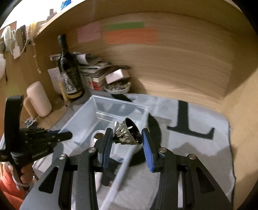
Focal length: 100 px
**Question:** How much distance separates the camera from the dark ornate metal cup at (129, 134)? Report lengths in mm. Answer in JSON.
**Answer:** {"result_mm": 109}

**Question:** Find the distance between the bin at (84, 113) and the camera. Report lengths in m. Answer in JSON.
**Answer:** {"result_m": 0.252}

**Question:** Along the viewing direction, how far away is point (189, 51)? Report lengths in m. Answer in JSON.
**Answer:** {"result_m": 0.254}

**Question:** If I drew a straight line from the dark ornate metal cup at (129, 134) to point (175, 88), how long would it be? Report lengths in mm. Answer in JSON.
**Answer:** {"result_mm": 336}

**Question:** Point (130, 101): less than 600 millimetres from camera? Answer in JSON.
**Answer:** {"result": true}

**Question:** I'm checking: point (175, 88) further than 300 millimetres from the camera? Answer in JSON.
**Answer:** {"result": true}

